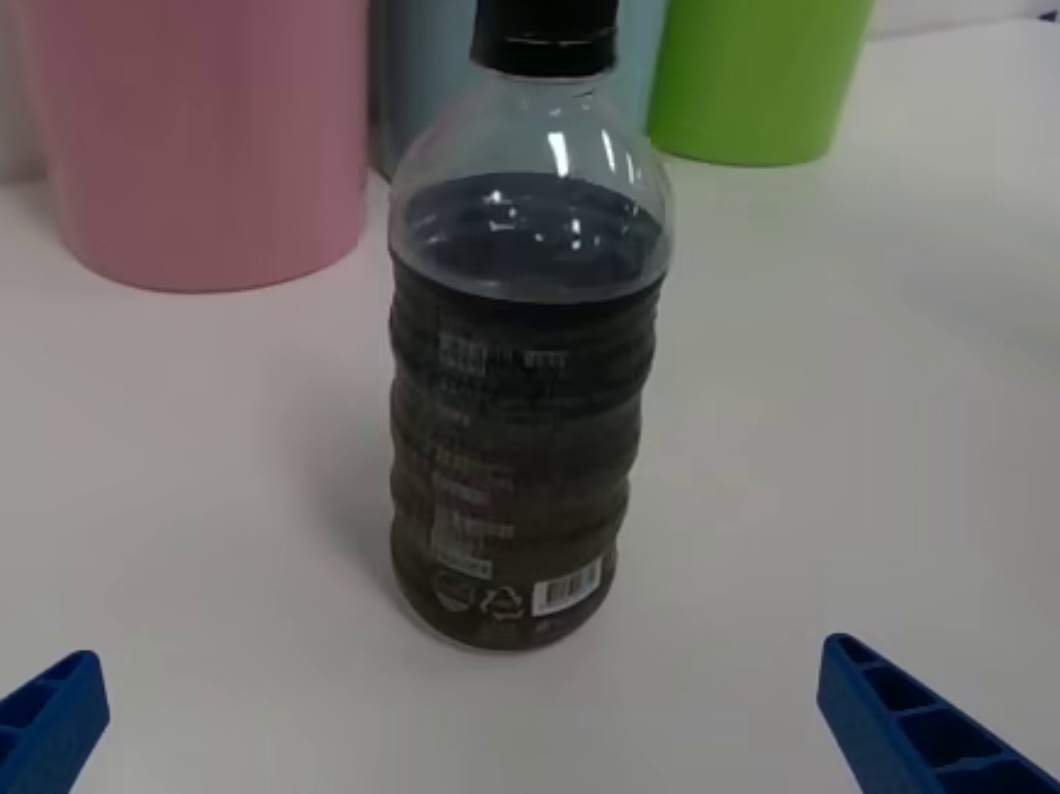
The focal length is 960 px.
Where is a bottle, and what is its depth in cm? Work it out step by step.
Location: (530, 254)
Edges: (395, 295), (656, 295)
Apparent size = 656 − 395 = 261 px
Real size ≈ 6.2 cm
Depth = focal length × real size ÷ apparent size = 960 × 6.2 ÷ 261 = 22.8 cm
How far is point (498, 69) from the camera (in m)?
0.202
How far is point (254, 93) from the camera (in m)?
0.393
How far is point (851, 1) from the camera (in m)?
0.544
